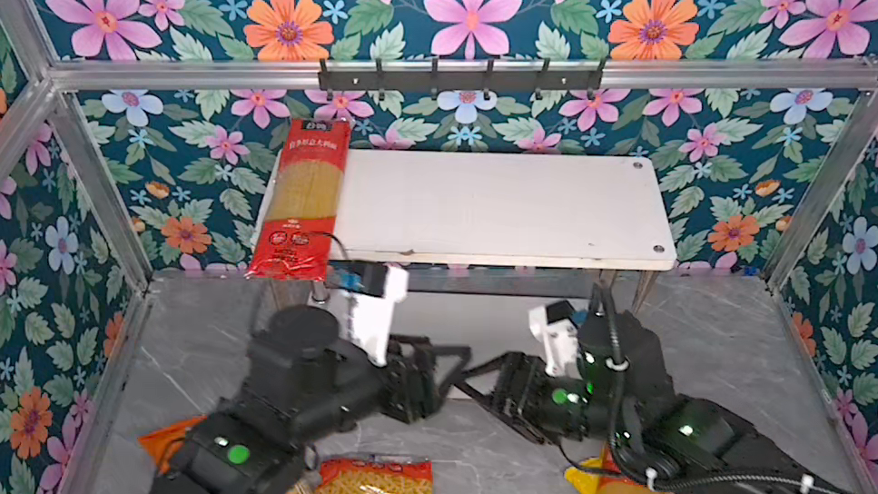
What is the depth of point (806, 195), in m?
1.125
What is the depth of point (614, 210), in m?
0.818
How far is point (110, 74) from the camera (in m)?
0.946
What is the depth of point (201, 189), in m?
1.117
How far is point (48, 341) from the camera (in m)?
1.007
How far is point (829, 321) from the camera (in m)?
1.125
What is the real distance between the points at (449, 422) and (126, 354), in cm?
58.8
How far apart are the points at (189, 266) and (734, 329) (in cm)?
99.6
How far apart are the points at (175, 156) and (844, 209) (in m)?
1.088
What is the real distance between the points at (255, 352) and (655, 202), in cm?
56.1
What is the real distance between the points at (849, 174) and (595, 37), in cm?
48.7
